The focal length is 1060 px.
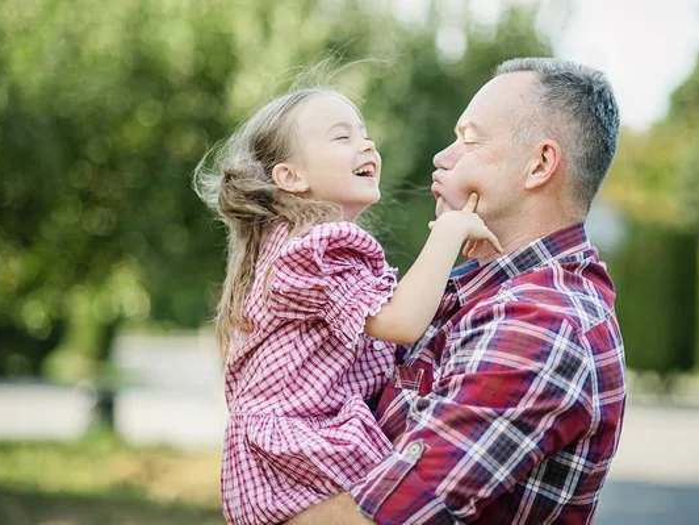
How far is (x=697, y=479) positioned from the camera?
1216 centimetres

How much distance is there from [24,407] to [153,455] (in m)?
7.76

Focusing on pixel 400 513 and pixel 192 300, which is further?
pixel 192 300

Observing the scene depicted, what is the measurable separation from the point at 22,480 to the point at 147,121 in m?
3.95

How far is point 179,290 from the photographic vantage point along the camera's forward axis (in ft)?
38.3

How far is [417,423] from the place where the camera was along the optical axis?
228cm

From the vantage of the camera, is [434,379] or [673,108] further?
[673,108]

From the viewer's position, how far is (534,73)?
2742 mm

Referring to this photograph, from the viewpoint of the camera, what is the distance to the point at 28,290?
11721 mm

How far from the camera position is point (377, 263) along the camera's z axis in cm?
262

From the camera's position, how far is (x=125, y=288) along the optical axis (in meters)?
12.6

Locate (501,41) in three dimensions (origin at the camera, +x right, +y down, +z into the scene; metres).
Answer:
(1.76, -2.56, 12.34)

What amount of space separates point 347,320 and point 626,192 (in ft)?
112

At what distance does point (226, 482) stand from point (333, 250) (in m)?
0.63

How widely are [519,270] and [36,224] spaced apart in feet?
29.2

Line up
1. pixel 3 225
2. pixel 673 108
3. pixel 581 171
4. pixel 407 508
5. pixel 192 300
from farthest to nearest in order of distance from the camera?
pixel 673 108
pixel 192 300
pixel 3 225
pixel 581 171
pixel 407 508

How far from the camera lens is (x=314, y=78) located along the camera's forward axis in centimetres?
331

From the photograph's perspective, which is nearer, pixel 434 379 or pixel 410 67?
pixel 434 379

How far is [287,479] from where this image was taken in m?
2.50

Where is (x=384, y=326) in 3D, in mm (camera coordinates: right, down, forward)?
(80, 147, 2428)

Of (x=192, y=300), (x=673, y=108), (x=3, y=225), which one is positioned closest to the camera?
(x=3, y=225)

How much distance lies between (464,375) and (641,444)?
1339 cm

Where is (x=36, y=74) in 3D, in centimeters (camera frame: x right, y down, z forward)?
(-297, -178, 1007)
